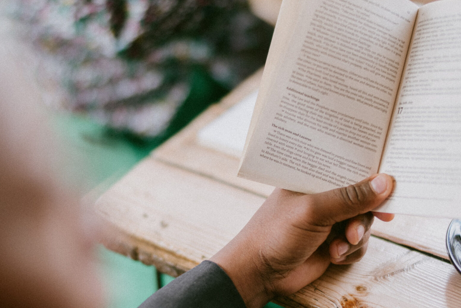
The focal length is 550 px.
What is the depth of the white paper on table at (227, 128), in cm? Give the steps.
Endpoints: (255, 89), (237, 157)
True span ≈ 12.8 cm
Apparent span = sqrt((255 - 237)^2 + (157 - 89)^2) = 70 px
Distance from the camera = focal length * true span / apparent span = 550 * 12.8 / 70 = 100.6 cm
